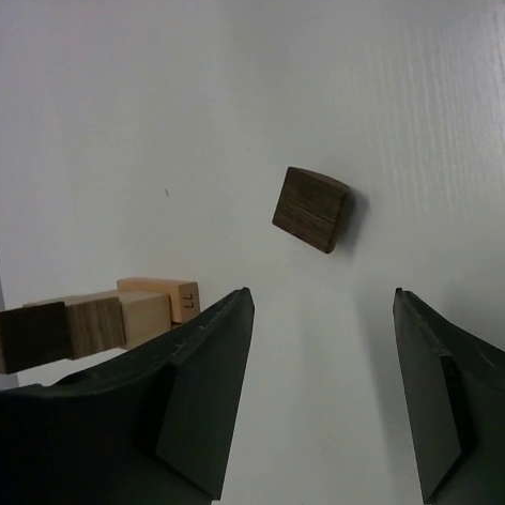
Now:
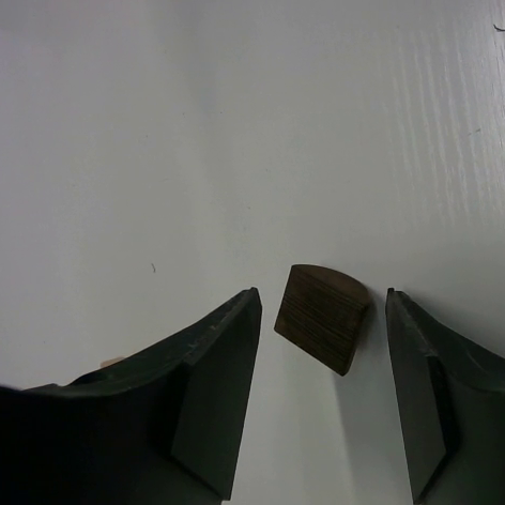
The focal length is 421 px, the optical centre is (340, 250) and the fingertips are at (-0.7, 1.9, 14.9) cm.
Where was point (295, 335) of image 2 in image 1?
[289, 224]
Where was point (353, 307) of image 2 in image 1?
[337, 195]
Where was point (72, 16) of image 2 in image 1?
out of view
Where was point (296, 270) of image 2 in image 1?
[292, 170]
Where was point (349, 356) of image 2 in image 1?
[332, 237]
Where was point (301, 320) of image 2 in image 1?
[294, 211]
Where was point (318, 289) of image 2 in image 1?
[309, 183]
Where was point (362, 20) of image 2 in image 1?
out of view
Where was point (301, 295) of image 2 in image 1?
[295, 190]
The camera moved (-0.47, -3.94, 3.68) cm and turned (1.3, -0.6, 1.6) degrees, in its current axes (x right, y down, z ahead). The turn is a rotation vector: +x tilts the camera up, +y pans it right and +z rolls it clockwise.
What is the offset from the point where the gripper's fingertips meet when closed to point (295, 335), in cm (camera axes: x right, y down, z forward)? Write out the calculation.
In image 1: (289, 224)
Lens distortion: small
Corrected for the turn = (289, 224) rotated by (-1.3, 0.6, -1.6) degrees = (293, 235)
Disparity in y = 235 - 335 = -100 px
Pixels from centre = 235 - 250 = -15 px
Depth = (focal length * move down - pixels from centre * move ahead) / disparity = (421 * (-3.94) - (-15) * 3.68) / (-100) = (-1658.74 - (-55.2)) / (-100) = -1603.54 / (-100) = 16.0 cm
Right of the camera = (x - centre x) * depth / focal length = (295 - 340) * 16.0 / 421 = -1.7 cm
Down from the camera = (y - centre y) * depth / focal length = (335 - 250) * 16.0 / 421 = 3.2 cm
Offset = (right, down, depth) - fingertips = (-1.7, 3.2, 16.0) - (-0.7, 1.9, 14.9) = (-1.0, 1.3, 1.1) cm
Would closing now pinch that exact spot? maybe
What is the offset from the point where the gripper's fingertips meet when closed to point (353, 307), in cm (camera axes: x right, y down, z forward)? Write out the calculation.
In image 1: (337, 195)
Lens distortion: small
Corrected for the turn = (337, 195) rotated by (-1.3, 0.6, -1.6) degrees = (340, 205)
Disparity in y = 205 - 307 = -102 px
Pixels from centre = 205 - 250 = -45 px
Depth = (focal length * move down - pixels from centre * move ahead) / disparity = (421 * (-3.94) - (-45) * 3.68) / (-102) = (-1658.74 - (-165.6)) / (-102) = -1493.14 / (-102) = 14.6 cm
Right of the camera = (x - centre x) * depth / focal length = (353 - 340) * 14.6 / 421 = 0.5 cm
Down from the camera = (y - centre y) * depth / focal length = (307 - 250) * 14.6 / 421 = 2.0 cm
Offset = (right, down, depth) - fingertips = (0.5, 2.0, 14.6) - (-0.7, 1.9, 14.9) = (1.2, 0.1, -0.3) cm
Would closing now pinch that exact spot? yes
